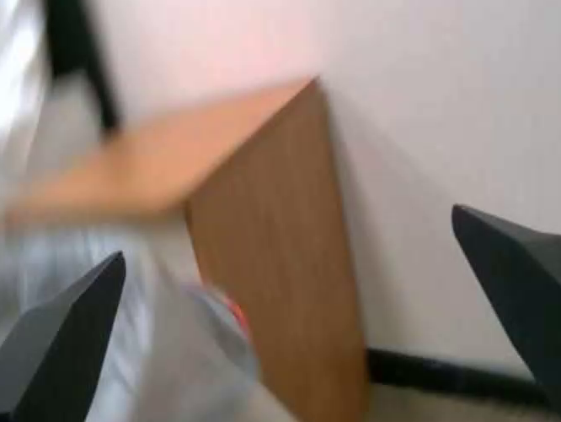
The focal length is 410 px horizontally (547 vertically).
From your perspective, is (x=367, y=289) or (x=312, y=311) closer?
(x=312, y=311)

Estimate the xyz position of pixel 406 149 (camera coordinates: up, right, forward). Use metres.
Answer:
(0.066, 0.180, 0.595)

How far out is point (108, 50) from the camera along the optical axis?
0.816 m

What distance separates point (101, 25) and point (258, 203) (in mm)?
545

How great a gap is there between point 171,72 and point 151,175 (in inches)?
13.86

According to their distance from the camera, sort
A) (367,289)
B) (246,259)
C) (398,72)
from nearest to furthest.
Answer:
1. (246,259)
2. (398,72)
3. (367,289)

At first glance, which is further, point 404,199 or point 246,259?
point 404,199

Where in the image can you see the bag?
[176,370]

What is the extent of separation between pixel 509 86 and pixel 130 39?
651 mm

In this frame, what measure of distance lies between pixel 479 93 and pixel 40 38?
2.372ft

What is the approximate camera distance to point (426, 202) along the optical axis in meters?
0.608

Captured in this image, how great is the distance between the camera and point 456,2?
19.57 inches

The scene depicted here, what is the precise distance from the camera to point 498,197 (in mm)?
556

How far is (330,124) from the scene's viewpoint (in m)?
0.639

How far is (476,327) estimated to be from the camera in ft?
2.104

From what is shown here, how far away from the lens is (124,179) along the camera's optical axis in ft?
1.569

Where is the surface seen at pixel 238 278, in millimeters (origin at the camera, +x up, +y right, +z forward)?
(-54, -46, 444)

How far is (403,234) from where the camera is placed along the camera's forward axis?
2.115ft
